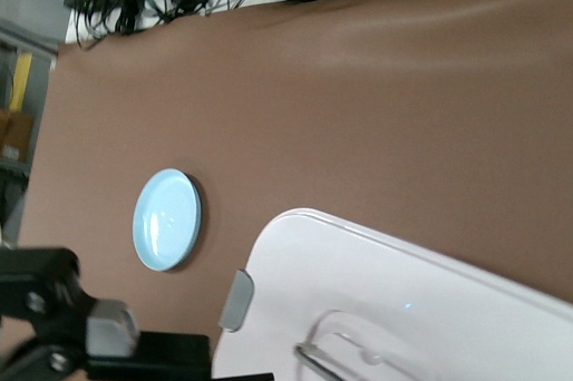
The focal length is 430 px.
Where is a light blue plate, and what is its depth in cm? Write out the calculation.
Location: (167, 208)
Edges: (167, 169), (167, 269)
Apparent size = 269 − 169 = 100 px
Physical size ≈ 18.2 cm
Distance = focal length × physical size ÷ apparent size = 430 × 18.2 ÷ 100 = 78.3 cm
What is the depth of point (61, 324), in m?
0.19
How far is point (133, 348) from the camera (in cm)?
19.1
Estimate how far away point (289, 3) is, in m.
0.67
